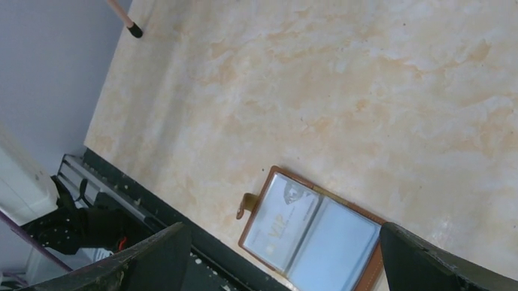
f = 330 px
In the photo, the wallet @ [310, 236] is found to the right of the gripper.
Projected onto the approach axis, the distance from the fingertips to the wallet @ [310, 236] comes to 3.6 in.
